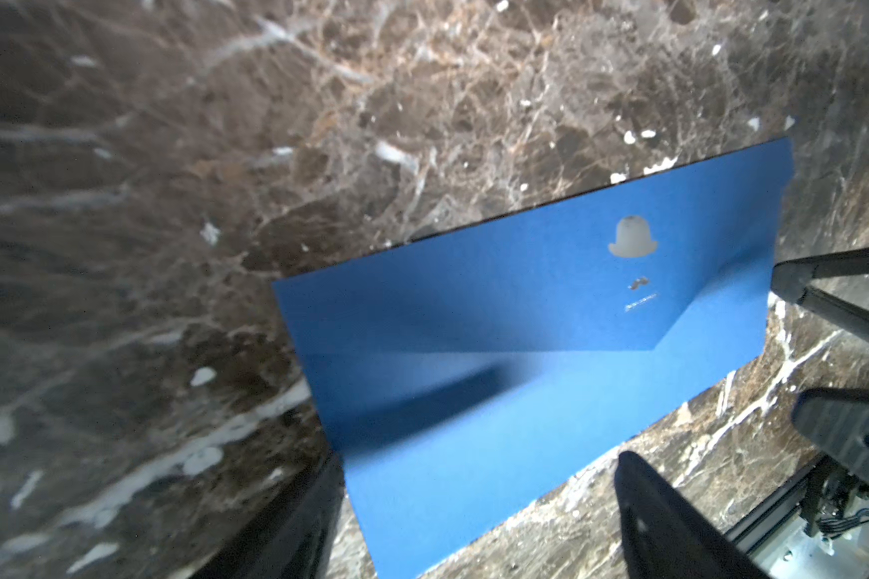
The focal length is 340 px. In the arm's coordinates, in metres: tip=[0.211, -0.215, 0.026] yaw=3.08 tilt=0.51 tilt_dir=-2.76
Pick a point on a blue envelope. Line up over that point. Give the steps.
Blue envelope: at (497, 346)
Where the gripper would land: (447, 430)
Offset right in the image ≈ 0.017 m
Offset up in the image ≈ 0.025 m
Image right, in the arm's axes = (cos(yaw), sin(yaw)) = (cos(3.08), sin(3.08)) = (-0.998, 0.062)
Image up, in the arm's axes = (-sin(yaw), cos(yaw)) = (-0.062, -0.998)
Move = offset right * image right + offset up * image up = 0.017 * (-0.998, 0.062) + 0.025 * (-0.062, -0.998) = (-0.019, -0.024) m
Target = tip + move = (0.211, -0.215) + (-0.019, -0.024) = (0.192, -0.239) m
Length of the move = sqrt((-0.019)^2 + (-0.024)^2) = 0.031 m
Lined up already (within 0.02 m)? 0.031 >= 0.02, so no
